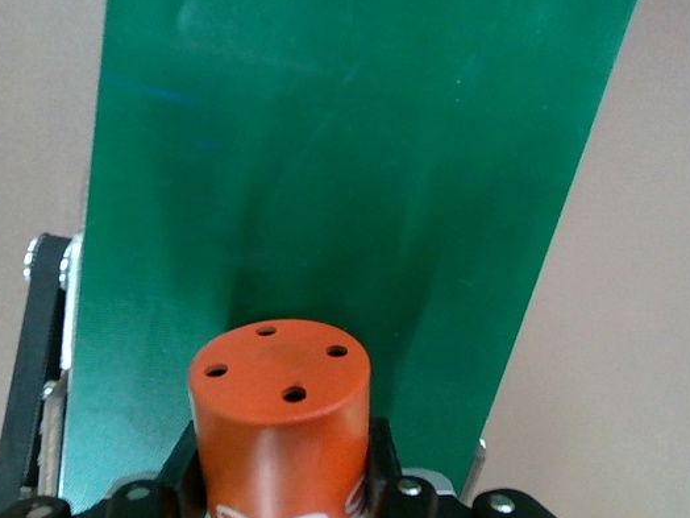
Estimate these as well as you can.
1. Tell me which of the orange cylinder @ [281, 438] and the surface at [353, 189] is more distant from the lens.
the surface at [353, 189]
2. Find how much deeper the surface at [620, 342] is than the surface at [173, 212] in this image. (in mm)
126 millimeters
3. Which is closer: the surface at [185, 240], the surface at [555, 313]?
the surface at [185, 240]
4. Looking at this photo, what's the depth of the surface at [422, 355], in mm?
177 millimeters
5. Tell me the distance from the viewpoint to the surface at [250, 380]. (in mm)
122 millimeters
